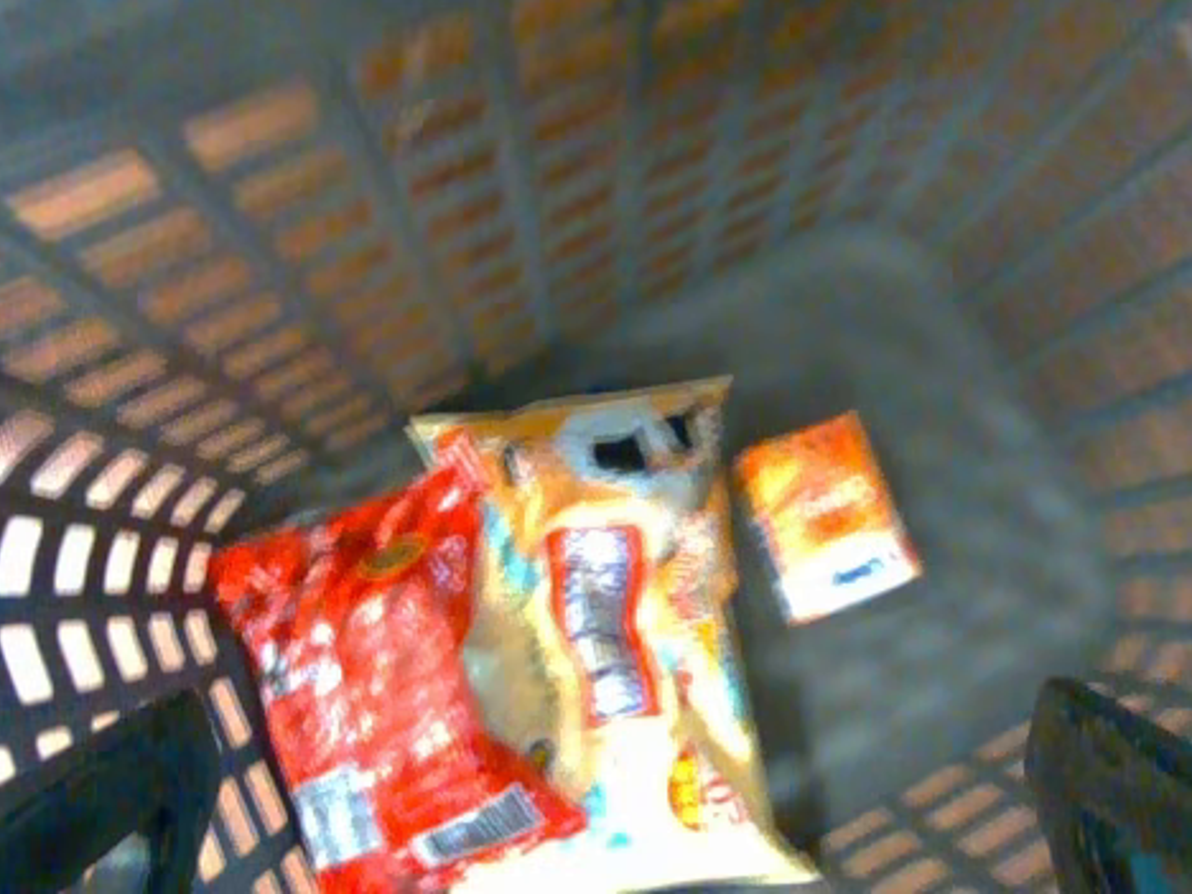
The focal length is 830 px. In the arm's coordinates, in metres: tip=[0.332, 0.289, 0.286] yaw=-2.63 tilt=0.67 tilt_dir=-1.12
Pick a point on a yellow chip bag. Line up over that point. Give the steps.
Yellow chip bag: at (607, 579)
Where the gripper would land: (596, 650)
Offset right in the picture ≈ 0.004 m
Offset up in the picture ≈ 0.027 m
Picture right, in the arm's axes = (cos(yaw), sin(yaw)) = (cos(-2.63), sin(-2.63)) = (-0.872, -0.490)
Picture up, in the arm's axes = (-sin(yaw), cos(yaw)) = (0.490, -0.872)
Move = offset right * picture right + offset up * picture up = 0.004 * (-0.872, -0.490) + 0.027 * (0.490, -0.872) = (0.010, -0.026) m
New position = tip + move = (0.332, 0.289) + (0.010, -0.026) = (0.342, 0.263) m
Length of the move = sqrt(0.010^2 + (-0.026)^2) = 0.028 m
Lined up already (within 0.02 m)? 0.028 >= 0.02, so no
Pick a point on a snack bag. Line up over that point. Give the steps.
Snack bag: at (811, 475)
Where the gripper would land: (596, 650)
Offset right in the picture ≈ 0.088 m
Offset up in the picture ≈ 0.070 m
Picture right, in the arm's axes = (cos(yaw), sin(yaw)) = (cos(-2.63), sin(-2.63)) = (-0.872, -0.490)
Picture up, in the arm's axes = (-sin(yaw), cos(yaw)) = (0.490, -0.872)
Move = offset right * picture right + offset up * picture up = 0.088 * (-0.872, -0.490) + 0.070 * (0.490, -0.872) = (-0.042, -0.104) m
New position = tip + move = (0.332, 0.289) + (-0.042, -0.104) = (0.290, 0.185) m
Length of the move = sqrt((-0.042)^2 + (-0.104)^2) = 0.112 m
Lined up already (within 0.02 m)? 0.112 >= 0.02, so no
